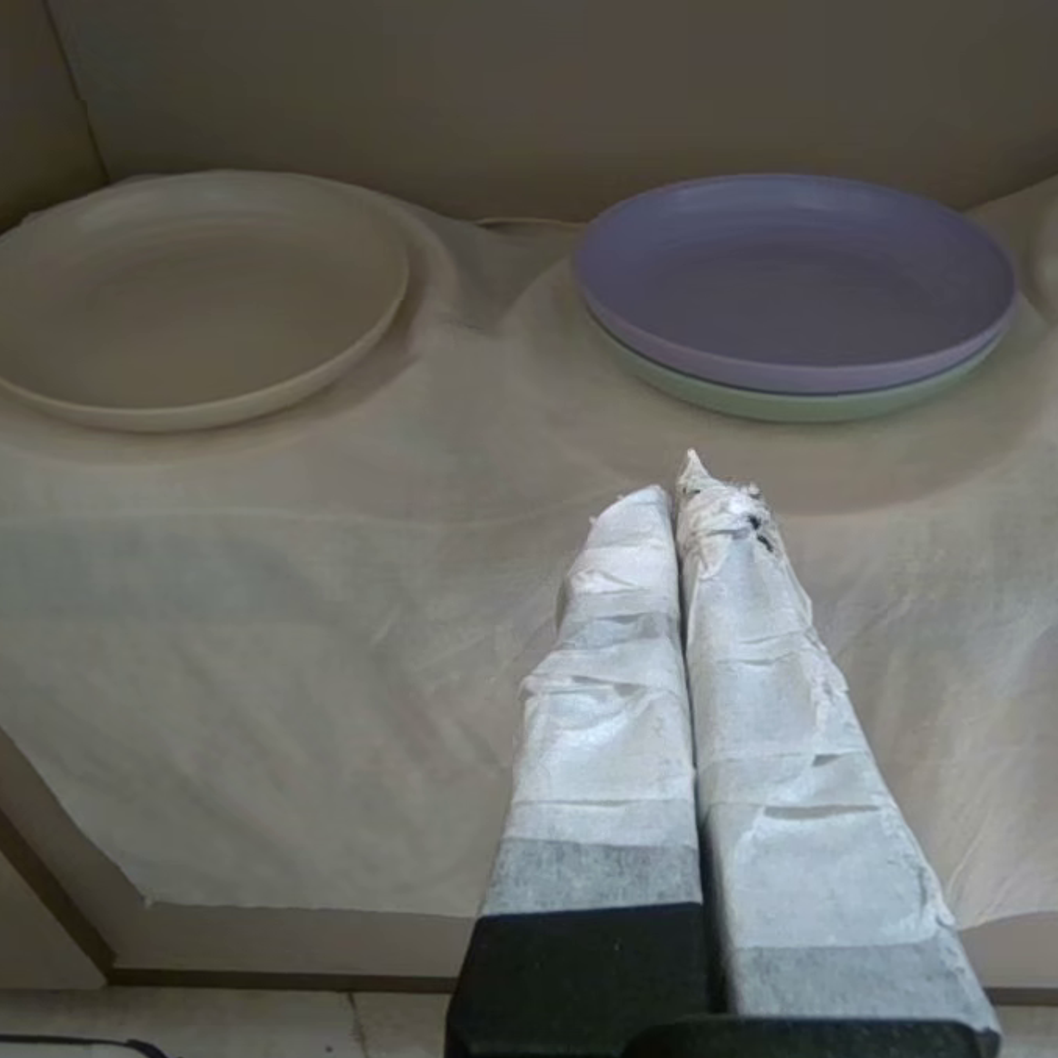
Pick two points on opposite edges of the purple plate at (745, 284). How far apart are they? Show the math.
True size ≈ 18.7 cm
Edges: (577, 284), (1015, 284)
Size in the image = 1015 − 577 = 438 px
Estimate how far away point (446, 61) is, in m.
0.594
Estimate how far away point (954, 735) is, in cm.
42.7
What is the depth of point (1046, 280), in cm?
46.9
